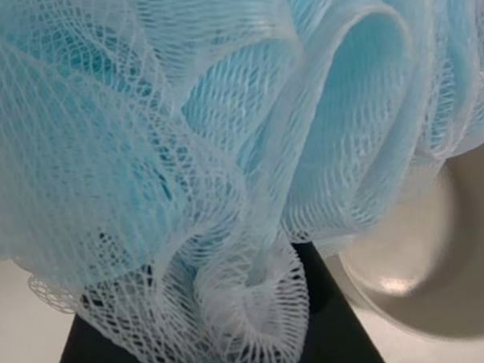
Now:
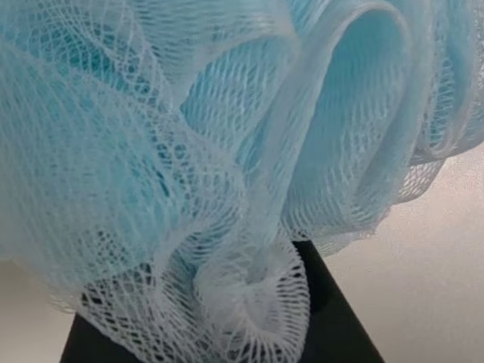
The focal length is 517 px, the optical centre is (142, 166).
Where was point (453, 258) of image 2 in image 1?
out of view
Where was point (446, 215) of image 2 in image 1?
out of view
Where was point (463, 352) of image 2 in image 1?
out of view
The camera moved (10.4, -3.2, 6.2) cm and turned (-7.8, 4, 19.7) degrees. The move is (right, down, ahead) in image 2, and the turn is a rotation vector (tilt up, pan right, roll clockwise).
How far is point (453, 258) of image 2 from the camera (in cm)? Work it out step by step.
Same point in image 1: out of view, so can't triangulate
Depth ≈ 25.2 cm
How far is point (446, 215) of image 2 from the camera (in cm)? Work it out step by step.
Same point in image 1: out of view, so can't triangulate
Depth ≈ 25.1 cm
